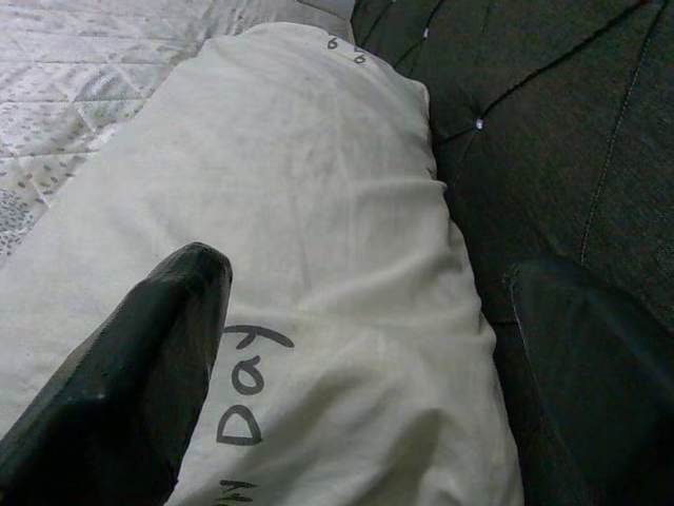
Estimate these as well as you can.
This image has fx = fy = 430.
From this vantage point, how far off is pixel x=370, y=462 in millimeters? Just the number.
211
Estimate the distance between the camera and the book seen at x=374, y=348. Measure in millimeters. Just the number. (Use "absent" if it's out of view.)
absent
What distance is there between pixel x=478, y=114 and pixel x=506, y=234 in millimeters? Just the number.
169
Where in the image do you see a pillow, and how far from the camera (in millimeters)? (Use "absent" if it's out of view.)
x=317, y=233, 270 millimetres
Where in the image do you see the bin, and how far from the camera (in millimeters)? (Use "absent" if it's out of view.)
absent
